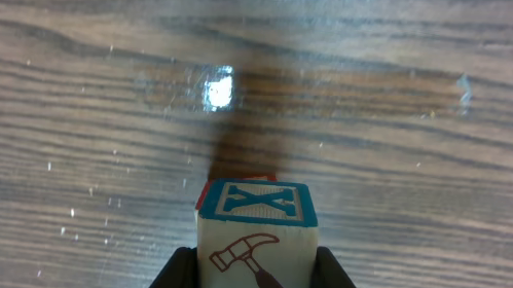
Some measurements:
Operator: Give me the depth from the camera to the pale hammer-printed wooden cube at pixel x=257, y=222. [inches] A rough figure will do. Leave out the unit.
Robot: 3
